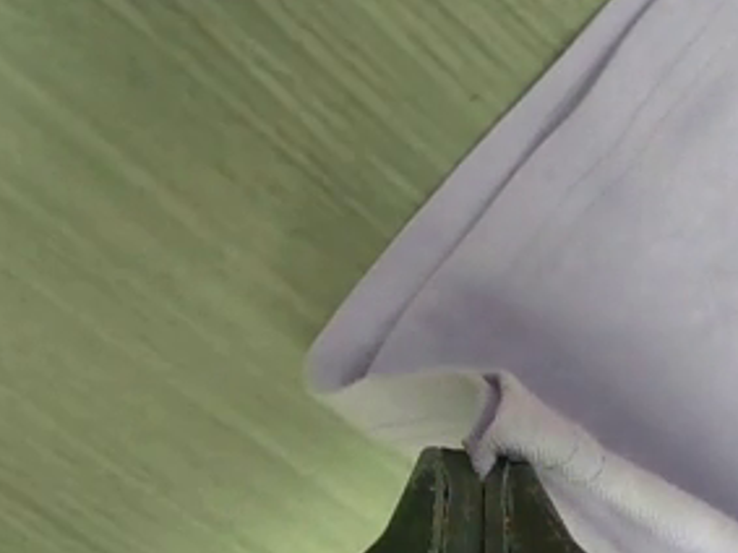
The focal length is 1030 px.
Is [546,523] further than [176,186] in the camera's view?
No

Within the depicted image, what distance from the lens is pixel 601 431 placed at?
24.6 cm

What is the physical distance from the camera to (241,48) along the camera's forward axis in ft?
0.744

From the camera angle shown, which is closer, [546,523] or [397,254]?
[546,523]

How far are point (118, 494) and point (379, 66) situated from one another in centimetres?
11.2

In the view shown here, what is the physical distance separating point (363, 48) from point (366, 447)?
9.0cm

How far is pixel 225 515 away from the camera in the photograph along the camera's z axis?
0.240 metres

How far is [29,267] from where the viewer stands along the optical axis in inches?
9.00

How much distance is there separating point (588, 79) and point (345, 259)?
6.9 centimetres

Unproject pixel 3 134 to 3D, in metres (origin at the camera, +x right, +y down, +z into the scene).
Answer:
(-0.074, -0.029, 0.225)

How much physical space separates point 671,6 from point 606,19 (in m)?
0.016

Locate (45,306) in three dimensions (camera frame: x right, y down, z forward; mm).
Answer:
(-69, 7, 230)

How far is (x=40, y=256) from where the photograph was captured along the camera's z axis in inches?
9.00

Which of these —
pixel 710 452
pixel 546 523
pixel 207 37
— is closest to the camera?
pixel 546 523

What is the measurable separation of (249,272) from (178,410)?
0.035 metres

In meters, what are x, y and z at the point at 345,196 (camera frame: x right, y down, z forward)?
(-0.005, -0.017, 0.233)

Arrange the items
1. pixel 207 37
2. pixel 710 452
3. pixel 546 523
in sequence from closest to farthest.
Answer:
pixel 546 523, pixel 207 37, pixel 710 452

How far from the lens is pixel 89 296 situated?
0.231 m

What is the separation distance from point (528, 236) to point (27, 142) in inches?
4.31

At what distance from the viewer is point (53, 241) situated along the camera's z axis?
0.228m

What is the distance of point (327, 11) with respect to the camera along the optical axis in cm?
22.7

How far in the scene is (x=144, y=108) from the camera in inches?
8.92
